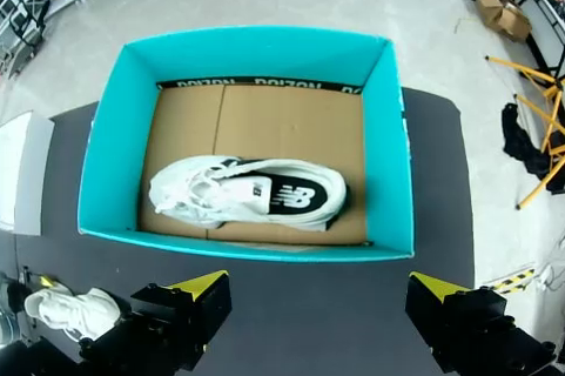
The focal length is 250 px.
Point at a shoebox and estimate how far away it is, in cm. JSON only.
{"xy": [309, 94], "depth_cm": 41.7}
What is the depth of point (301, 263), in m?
0.38
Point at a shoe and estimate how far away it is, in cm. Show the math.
Position in the image: (209, 190)
Edge pixels: (246, 221), (248, 161)
Size in pixels = sqrt((248 - 246)^2 + (221 - 161)^2) = 60 px
Physical size ≈ 7.6 cm
Distance from the camera = focal length * physical size / size in pixels = 250 * 7.6 / 60 = 31.7 cm
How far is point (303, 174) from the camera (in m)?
0.33
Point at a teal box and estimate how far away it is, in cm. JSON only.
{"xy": [345, 61], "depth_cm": 34.2}
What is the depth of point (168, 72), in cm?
33.7
